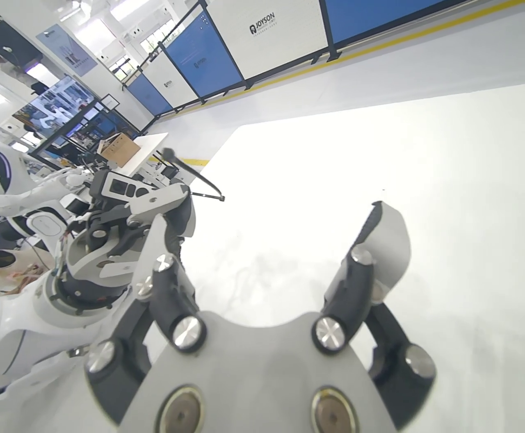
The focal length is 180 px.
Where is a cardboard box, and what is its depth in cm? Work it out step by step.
Pixel: (119, 148)
Endpoints: (107, 159), (127, 136)
Apparent size = sqrt((127 - 107)^2 + (159 - 136)^2) = 30 px
Actual size ≈ 22.4 cm
Distance = focal length * actual size / apparent size = 180 * 22.4 / 30 = 134.4 cm
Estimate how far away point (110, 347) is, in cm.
6.3
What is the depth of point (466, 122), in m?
0.283
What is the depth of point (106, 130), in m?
3.378
